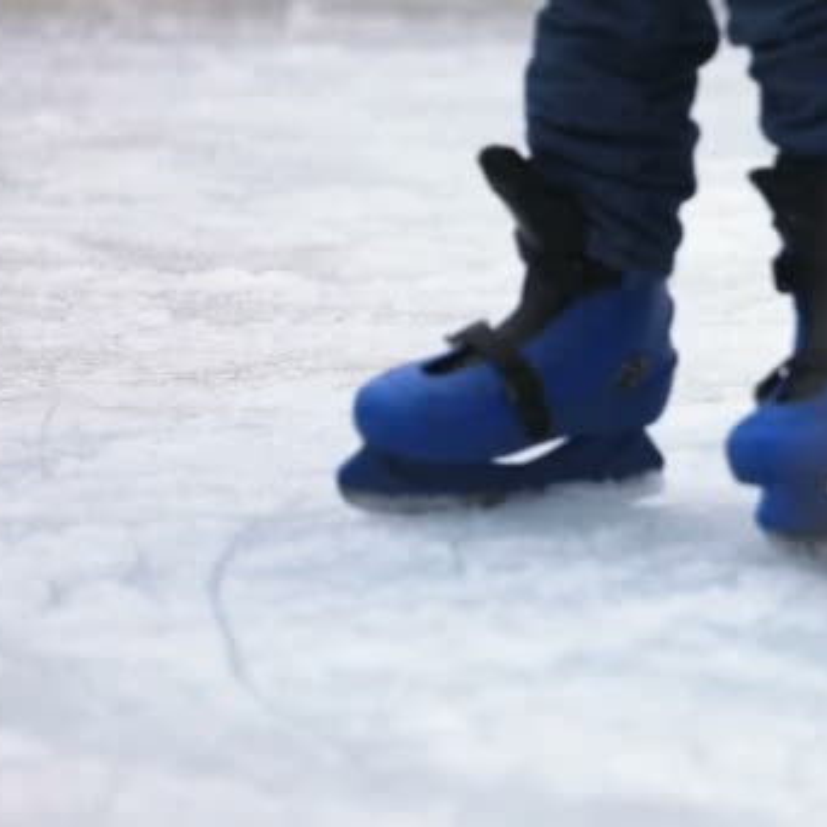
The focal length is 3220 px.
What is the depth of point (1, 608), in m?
2.557
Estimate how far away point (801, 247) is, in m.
2.693
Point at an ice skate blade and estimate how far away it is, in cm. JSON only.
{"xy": [492, 477], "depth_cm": 283.5}
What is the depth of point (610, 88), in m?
2.807
